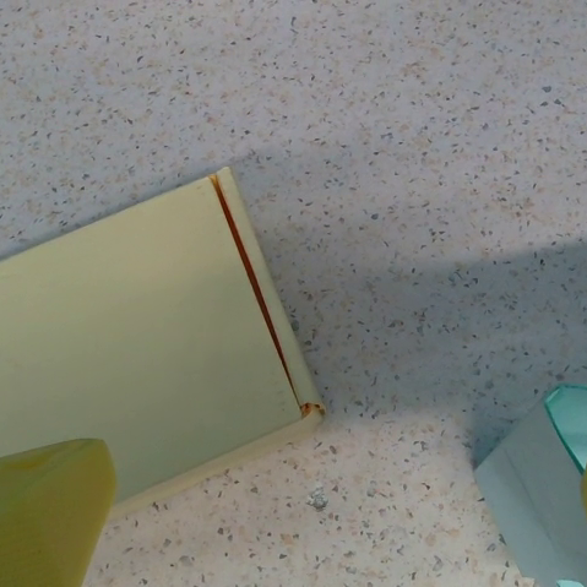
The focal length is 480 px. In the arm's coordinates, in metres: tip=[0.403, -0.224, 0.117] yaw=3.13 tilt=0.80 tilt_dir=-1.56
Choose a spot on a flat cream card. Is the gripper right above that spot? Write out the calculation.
Flat cream card: at (108, 354)
Going straight down, the gripper lands at: (356, 459)
Offset right in the image ≈ -0.086 m
Offset up in the image ≈ 0.034 m
Image right, in the arm's axes = (cos(yaw), sin(yaw)) = (cos(3.13), sin(3.13)) = (-1.000, 0.012)
Image up, in the arm's axes = (-sin(yaw), cos(yaw)) = (-0.012, -1.000)
Move = offset right * image right + offset up * image up = -0.086 * (-1.000, 0.012) + 0.034 * (-0.012, -1.000) = (0.086, -0.035) m
Target = tip + move = (0.403, -0.224) + (0.086, -0.035) = (0.489, -0.259) m
Distance to move = sqrt(0.086^2 + (-0.035)^2) = 0.093 m
Lined up (within 0.02 m)? 0.093 >= 0.02, so no
